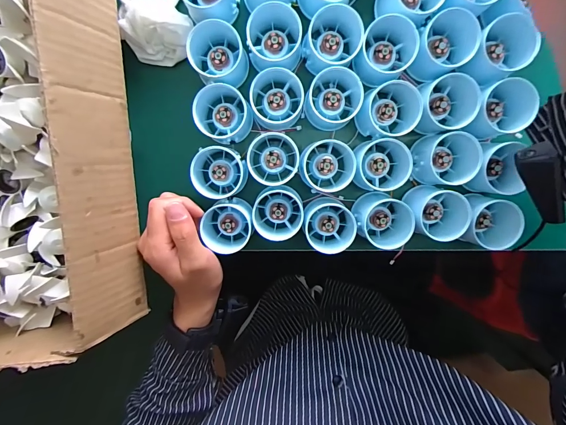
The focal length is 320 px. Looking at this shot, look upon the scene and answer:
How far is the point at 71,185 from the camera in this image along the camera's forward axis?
0.256 meters

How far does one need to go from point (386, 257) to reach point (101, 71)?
1.748ft

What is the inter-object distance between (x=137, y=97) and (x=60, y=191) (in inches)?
5.84

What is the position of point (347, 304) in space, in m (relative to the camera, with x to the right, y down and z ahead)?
(0.114, 0.162, 0.574)

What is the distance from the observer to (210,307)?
1.169 feet

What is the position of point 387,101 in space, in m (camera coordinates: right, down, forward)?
(0.107, -0.114, 0.336)

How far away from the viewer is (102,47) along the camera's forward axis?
0.924ft

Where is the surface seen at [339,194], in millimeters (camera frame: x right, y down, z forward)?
(65, -20, 374)

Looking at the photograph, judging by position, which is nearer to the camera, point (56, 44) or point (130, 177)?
point (56, 44)

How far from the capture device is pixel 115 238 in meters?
0.300

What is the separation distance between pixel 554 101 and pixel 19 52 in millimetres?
412

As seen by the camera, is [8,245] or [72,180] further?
[8,245]

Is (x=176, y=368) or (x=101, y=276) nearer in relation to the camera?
(x=101, y=276)

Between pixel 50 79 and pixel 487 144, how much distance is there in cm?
39.4

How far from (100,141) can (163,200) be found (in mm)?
73

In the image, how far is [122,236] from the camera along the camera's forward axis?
1.016 ft

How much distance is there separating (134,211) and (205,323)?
14.7cm

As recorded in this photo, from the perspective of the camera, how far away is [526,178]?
0.942 feet

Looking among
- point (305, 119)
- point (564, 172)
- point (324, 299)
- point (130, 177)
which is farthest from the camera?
point (324, 299)

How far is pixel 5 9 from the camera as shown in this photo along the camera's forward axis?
9.13 inches

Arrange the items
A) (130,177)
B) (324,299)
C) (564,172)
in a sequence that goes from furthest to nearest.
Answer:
(324,299) > (130,177) > (564,172)

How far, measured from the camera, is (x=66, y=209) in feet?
0.838

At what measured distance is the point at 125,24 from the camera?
320 millimetres
